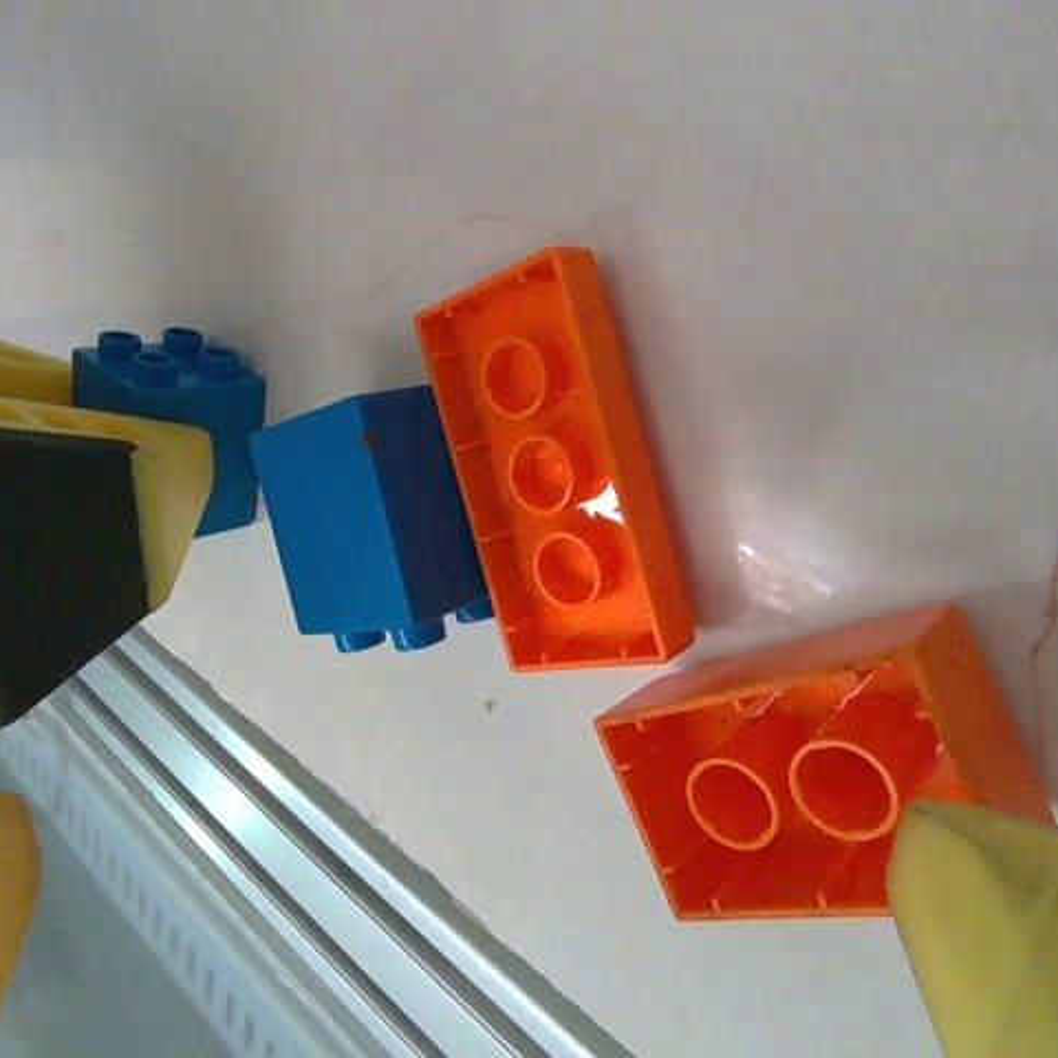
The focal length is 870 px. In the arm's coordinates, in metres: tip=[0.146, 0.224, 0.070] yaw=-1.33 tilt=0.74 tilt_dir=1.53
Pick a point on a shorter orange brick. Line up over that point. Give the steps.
Shorter orange brick: at (810, 772)
Spot straight below the gripper: (652, 708)
Error right in the picture ≈ 0.023 m
Error up in the picture ≈ 0.000 m
Picture right, in the arm's axes = (cos(yaw), sin(yaw)) = (cos(-1.33), sin(-1.33)) = (0.238, -0.971)
Picture up, in the arm's axes = (-sin(yaw), cos(yaw)) = (0.971, 0.238)
Move = error right × picture right + error up × picture up = 0.023 × (0.238, -0.971) + 0.000 × (0.971, 0.238) = (0.005, -0.022) m
New position = tip + move = (0.146, 0.224) + (0.005, -0.022) = (0.151, 0.202) m
Length of the move = √(0.005² + (-0.022)²) = 0.023 m
Lined up to begin with (within 0.02 m)? 0.023 ≥ 0.02, so no
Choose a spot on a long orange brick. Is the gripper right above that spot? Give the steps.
Long orange brick: at (556, 463)
Spot straight below the gripper: (652, 708)
Error right in the picture ≈ -0.026 m
Error up in the picture ≈ 0.030 m
Picture right, in the arm's axes = (cos(yaw), sin(yaw)) = (cos(-1.33), sin(-1.33)) = (0.238, -0.971)
Picture up, in the arm's axes = (-sin(yaw), cos(yaw)) = (0.971, 0.238)
Move = error right × picture right + error up × picture up = -0.026 × (0.238, -0.971) + 0.030 × (0.971, 0.238) = (0.023, 0.032) m
New position = tip + move = (0.146, 0.224) + (0.023, 0.032) = (0.169, 0.256) m
Length of the move = √(0.023² + 0.032²) = 0.039 m
Lined up (within 0.02 m)? 0.039 ≥ 0.02, so no
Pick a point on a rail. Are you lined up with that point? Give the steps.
Rail: at (303, 860)
Spot straight below the gripper: (652, 708)
Error right in the picture ≈ -0.114 m
Error up in the picture ≈ -0.096 m
Picture right, in the arm's axes = (cos(yaw), sin(yaw)) = (cos(-1.33), sin(-1.33)) = (0.238, -0.971)
Picture up, in the arm's axes = (-sin(yaw), cos(yaw)) = (0.971, 0.238)
Move = error right × picture right + error up × picture up = -0.114 × (0.238, -0.971) + (-0.096) × (0.971, 0.238) = (-0.120, 0.088) m
New position = tip + move = (0.146, 0.224) + (-0.120, 0.088) = (0.026, 0.312) m
Length of the move = √((-0.120)² + 0.088²) = 0.149 m
Lined up (within 0.02 m)? 0.149 ≥ 0.02, so no
